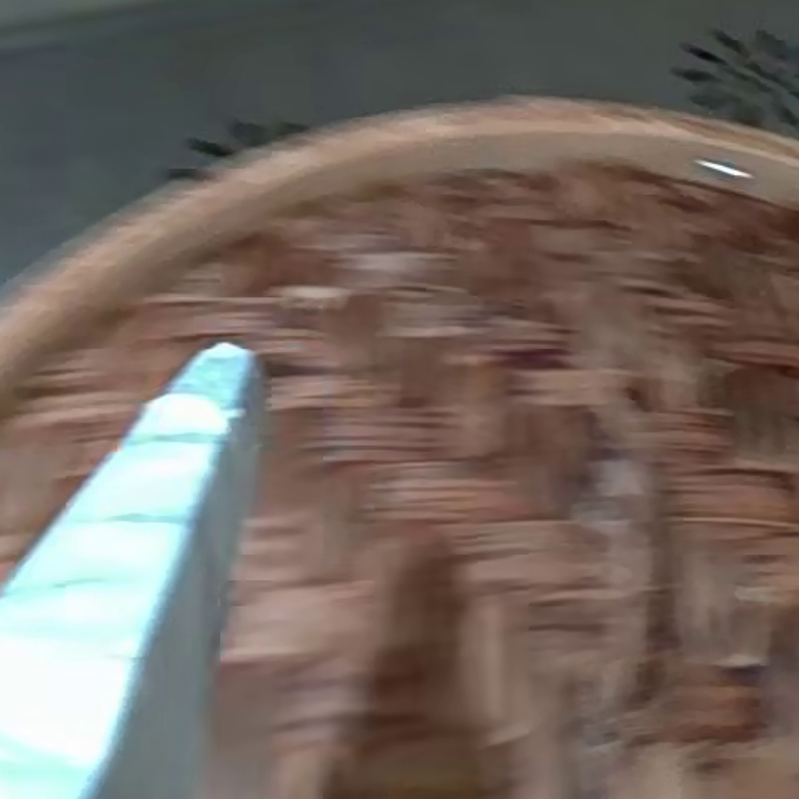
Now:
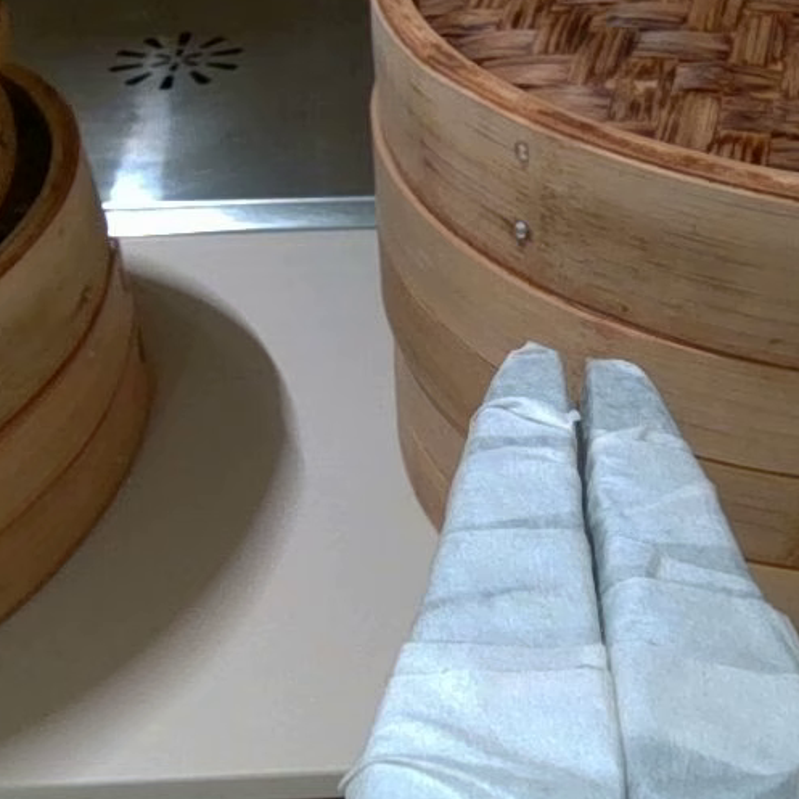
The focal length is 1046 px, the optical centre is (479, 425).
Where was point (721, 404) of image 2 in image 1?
out of view
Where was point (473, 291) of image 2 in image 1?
out of view
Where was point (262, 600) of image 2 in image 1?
out of view
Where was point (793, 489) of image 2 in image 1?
out of view
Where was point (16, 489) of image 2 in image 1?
out of view
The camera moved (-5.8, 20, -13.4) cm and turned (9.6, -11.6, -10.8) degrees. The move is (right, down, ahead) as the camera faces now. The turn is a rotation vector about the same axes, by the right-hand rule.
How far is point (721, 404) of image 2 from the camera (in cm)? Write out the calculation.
Same point in image 1: out of view, so can't triangulate
Depth by eye ≈ 25.5 cm
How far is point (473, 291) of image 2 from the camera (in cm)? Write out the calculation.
Same point in image 1: out of view, so can't triangulate
Depth by eye ≈ 27.7 cm
